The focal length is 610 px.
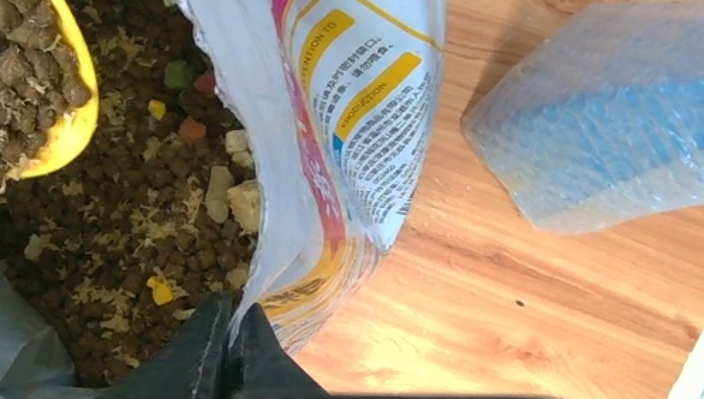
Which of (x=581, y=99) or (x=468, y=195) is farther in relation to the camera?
(x=468, y=195)

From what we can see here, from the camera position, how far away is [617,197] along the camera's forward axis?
0.31m

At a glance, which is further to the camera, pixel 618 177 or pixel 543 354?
pixel 543 354

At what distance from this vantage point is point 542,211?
15.10 inches

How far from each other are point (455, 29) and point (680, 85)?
0.19m

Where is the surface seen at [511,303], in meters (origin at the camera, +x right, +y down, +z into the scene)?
(0.106, 0.071, 0.431)

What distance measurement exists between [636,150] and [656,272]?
19.3 cm

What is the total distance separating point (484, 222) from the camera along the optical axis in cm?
42.2

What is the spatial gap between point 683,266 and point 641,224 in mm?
42

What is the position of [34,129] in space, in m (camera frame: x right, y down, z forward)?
(-0.079, -0.018, 0.142)

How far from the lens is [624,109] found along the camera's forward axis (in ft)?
0.88

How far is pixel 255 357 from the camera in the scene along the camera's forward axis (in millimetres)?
100

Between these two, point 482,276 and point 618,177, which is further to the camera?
point 482,276

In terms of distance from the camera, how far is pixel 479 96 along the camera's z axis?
1.354ft

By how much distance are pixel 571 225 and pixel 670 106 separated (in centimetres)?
14.2

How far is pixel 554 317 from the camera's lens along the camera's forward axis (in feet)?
1.43

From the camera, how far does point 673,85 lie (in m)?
0.24

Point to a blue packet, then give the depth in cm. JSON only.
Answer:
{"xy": [682, 109], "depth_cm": 24.4}
